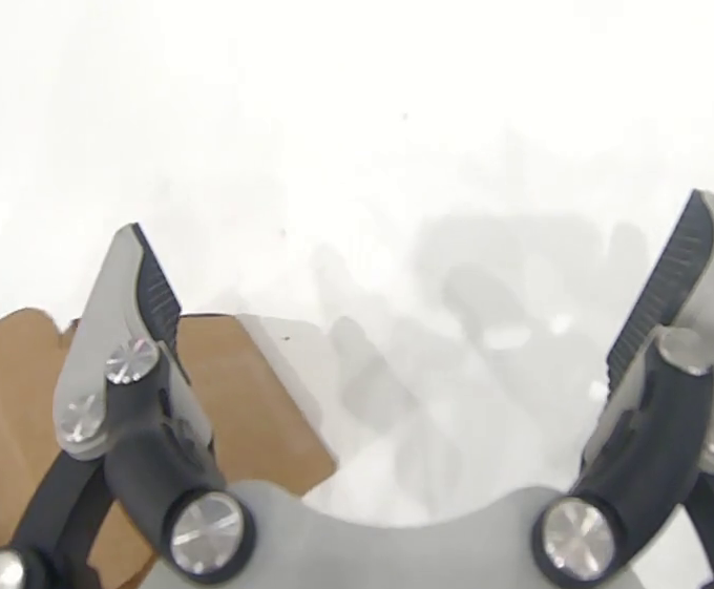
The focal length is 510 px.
Question: What's the range from the camera to pixel (295, 334)?
Answer: 22.8 cm

Question: What's the range from the camera to pixel (521, 348)?
Answer: 19.0 cm

Question: What's the range from the camera to pixel (383, 280)?
Answer: 21.3 cm

